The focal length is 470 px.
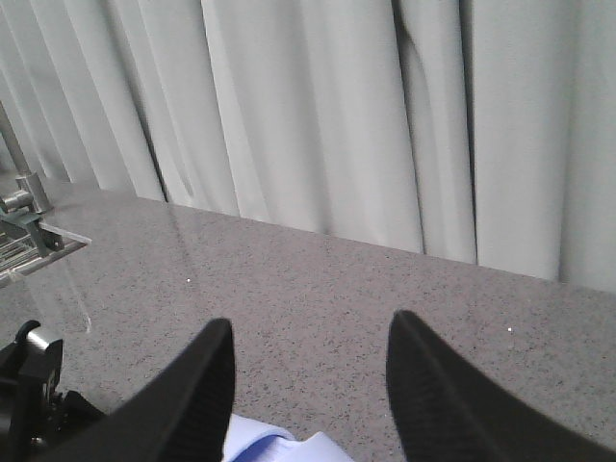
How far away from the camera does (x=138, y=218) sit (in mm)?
953

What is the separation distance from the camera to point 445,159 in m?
0.584

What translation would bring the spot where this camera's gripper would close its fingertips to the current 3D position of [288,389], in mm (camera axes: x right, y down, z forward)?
(-24, 136, 354)

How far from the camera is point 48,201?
107.6 centimetres

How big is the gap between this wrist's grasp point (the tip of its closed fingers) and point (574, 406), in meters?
0.385

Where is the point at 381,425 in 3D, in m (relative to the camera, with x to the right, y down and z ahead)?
(0.062, 0.180, 0.416)

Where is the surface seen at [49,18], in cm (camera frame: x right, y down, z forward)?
(-53.3, -41.1, 96.6)

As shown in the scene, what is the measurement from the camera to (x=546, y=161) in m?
0.518

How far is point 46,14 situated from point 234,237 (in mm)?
625

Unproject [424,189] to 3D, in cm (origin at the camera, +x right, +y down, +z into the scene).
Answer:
(15.3, -4.3, 63.5)

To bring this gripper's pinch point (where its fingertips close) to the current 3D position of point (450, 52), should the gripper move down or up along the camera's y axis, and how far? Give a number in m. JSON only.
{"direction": "up", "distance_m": 0.220}

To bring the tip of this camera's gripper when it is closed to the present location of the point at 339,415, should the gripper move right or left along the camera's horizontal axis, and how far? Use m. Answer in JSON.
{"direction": "right", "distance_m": 0.025}

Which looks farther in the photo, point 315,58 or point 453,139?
point 315,58

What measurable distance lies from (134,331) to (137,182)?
0.523 metres

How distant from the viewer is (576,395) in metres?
0.415

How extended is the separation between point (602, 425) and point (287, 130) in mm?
525

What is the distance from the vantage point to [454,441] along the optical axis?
7.0cm

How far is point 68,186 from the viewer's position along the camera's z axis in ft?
4.036

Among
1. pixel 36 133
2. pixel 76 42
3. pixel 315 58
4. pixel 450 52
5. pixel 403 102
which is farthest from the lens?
pixel 36 133

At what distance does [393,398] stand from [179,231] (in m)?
0.797

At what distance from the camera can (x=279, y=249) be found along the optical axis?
740 millimetres

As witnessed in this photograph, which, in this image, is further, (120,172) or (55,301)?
(120,172)

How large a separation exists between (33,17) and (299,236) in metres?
0.779

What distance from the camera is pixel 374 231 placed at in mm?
708

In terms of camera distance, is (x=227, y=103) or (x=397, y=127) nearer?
(x=397, y=127)

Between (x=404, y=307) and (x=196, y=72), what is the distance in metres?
0.506

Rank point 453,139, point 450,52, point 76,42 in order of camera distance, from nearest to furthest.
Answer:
point 450,52 → point 453,139 → point 76,42
